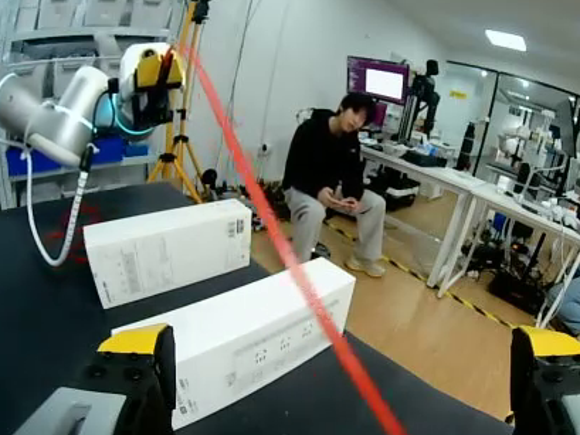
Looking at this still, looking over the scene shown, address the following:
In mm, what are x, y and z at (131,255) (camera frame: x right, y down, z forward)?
(-230, 56, 384)

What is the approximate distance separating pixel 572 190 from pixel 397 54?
3.442 m

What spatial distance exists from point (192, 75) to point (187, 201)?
6.310 ft

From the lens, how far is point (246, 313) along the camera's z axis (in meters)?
0.283

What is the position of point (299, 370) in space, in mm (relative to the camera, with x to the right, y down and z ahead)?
(6, 193, 344)

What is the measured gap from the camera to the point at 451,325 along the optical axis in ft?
4.866

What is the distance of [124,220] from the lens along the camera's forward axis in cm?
40.8

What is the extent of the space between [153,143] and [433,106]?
283.1 cm

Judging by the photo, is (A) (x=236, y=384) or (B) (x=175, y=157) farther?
(B) (x=175, y=157)

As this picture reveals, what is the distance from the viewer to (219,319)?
27.1 centimetres

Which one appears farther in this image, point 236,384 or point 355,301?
point 355,301

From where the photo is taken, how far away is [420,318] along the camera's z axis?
1.543m

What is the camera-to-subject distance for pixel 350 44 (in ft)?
10.723

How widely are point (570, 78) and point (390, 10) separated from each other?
11.458 feet

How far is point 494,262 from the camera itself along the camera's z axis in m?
2.131

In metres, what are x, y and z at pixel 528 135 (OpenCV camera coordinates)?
(2.140, -0.746, 2.012)

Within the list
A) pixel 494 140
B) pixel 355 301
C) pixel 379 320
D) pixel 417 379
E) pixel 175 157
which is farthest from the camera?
pixel 494 140

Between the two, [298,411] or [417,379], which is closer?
[298,411]

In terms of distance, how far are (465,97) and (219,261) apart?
579.2 cm

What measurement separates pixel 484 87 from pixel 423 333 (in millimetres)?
5055

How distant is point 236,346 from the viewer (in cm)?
25.6

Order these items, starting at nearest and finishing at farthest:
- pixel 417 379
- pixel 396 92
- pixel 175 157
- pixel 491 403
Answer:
1. pixel 417 379
2. pixel 491 403
3. pixel 175 157
4. pixel 396 92

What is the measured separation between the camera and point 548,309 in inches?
56.96
